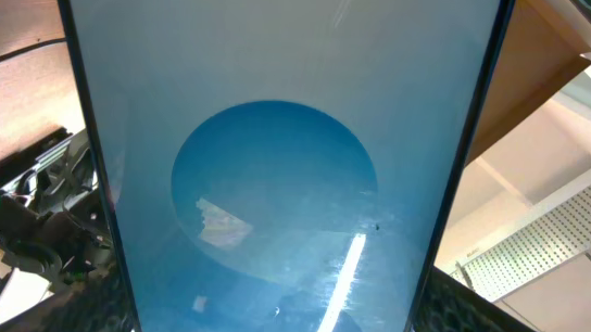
<question>Relative to the surface at (13,131), how far back does the surface at (522,272) sit?</question>
<answer>around 2.458 metres</answer>
<question>Measure how much further back the surface at (53,97) is relative to the surface at (477,73).</question>
<answer>around 0.431 metres</answer>
<question>Please determine how far apart the surface at (522,272) and the surface at (13,131) are.</question>
<answer>around 3.432 metres</answer>
<question>the depth at the surface at (492,209)?</question>
<answer>around 2.979 metres</answer>
<question>Give the depth of the surface at (244,118) relative to the camera.</question>
<answer>around 0.070 metres</answer>
<question>Tell me how far into the scene the surface at (550,209) sits, measured from the camera.</question>
<answer>around 2.825 metres</answer>
<question>Measure the surface at (53,97) to the surface at (550,209), straight line.</question>
<answer>around 3.336 metres</answer>
<question>how far between the surface at (244,118) and the surface at (477,73)</question>
<answer>around 0.045 metres</answer>
